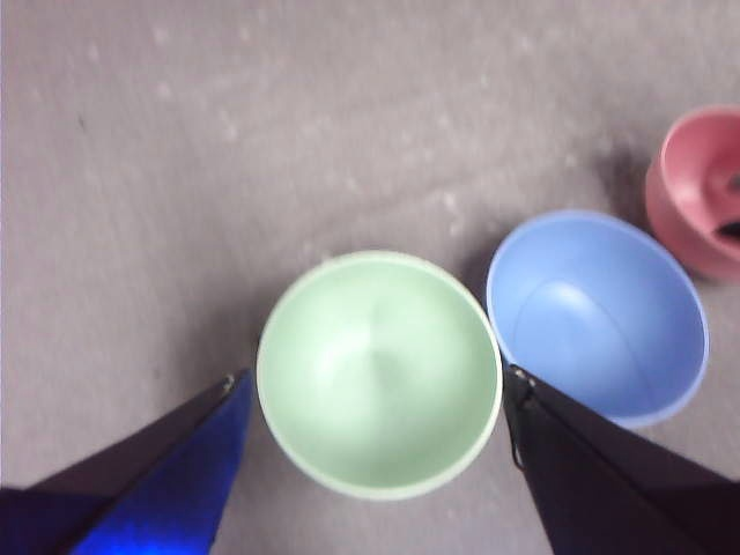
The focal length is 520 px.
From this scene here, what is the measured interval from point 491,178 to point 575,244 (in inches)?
4.62

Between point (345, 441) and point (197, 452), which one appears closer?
point (197, 452)

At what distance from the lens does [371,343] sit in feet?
1.304

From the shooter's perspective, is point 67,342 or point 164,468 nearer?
point 164,468

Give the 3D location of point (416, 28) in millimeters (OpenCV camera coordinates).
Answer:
(41, -273, 576)

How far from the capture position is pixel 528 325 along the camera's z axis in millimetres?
415

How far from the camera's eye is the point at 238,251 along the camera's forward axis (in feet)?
1.440

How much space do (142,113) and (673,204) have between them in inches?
18.17

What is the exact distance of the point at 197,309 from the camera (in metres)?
0.413

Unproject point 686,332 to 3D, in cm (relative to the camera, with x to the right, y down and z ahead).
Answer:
(21.4, 3.8, 36.8)

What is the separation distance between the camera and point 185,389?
0.385 meters

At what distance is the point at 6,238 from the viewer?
0.430m

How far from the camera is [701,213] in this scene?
480 millimetres

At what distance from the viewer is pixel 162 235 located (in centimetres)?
44.1

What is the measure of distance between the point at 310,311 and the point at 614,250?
0.231 metres

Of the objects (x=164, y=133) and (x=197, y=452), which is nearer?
(x=197, y=452)

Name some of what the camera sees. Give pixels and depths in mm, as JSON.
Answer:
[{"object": "blue bowl", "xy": [596, 313], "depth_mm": 416}, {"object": "green bowl", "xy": [376, 370], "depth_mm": 393}]

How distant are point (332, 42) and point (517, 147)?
226mm
